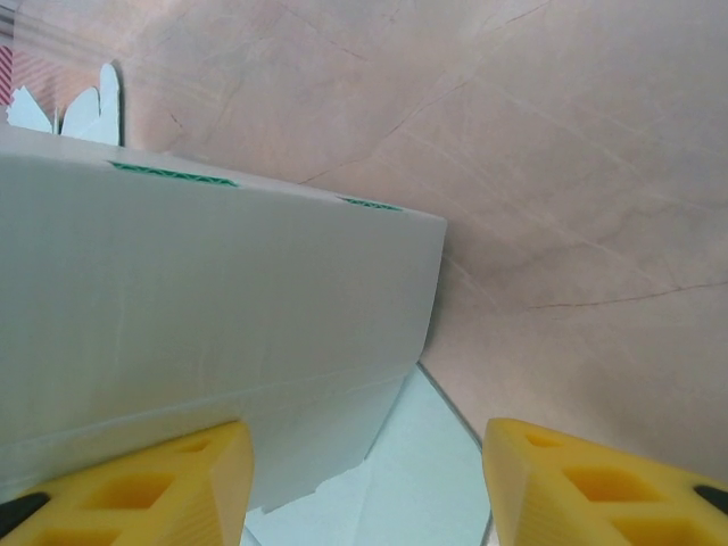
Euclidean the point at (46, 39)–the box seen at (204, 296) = 0.57 metres.
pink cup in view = No.
